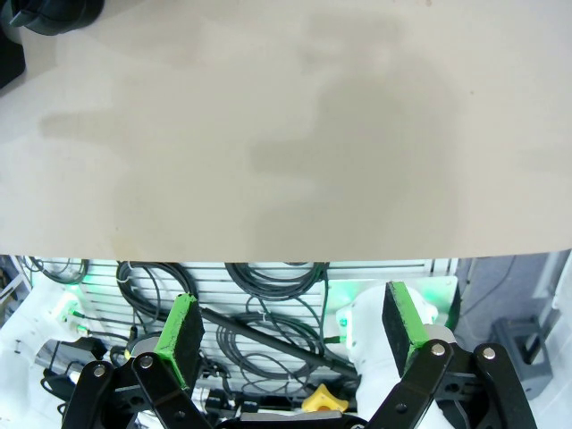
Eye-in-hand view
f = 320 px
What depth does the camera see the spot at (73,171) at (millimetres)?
Roughly 347 millimetres.

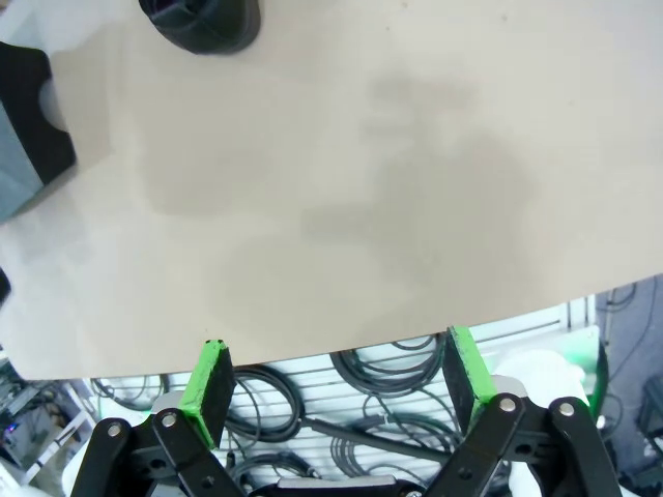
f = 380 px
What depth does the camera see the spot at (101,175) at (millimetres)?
Roughly 357 millimetres.

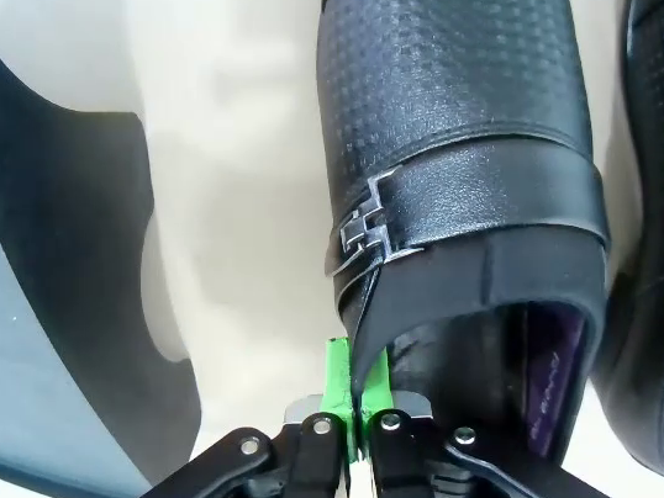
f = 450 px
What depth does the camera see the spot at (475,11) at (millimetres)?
Roughly 102 millimetres.

